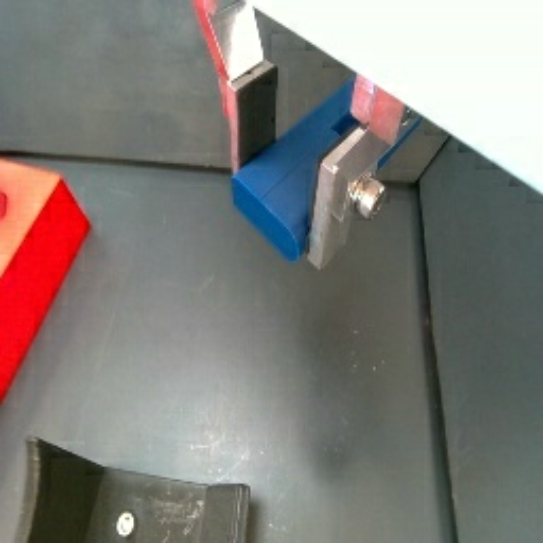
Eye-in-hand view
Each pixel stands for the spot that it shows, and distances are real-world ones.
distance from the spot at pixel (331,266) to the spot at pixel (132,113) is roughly 22.0 centimetres
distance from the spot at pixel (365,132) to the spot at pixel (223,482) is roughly 18.3 centimetres
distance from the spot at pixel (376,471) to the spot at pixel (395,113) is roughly 17.7 centimetres
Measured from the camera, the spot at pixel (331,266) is 27.5 centimetres away.
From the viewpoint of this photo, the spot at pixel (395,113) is 9.9 centimetres away.
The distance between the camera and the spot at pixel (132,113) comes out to 32.0 centimetres.
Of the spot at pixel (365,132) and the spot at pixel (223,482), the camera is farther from the spot at pixel (223,482).
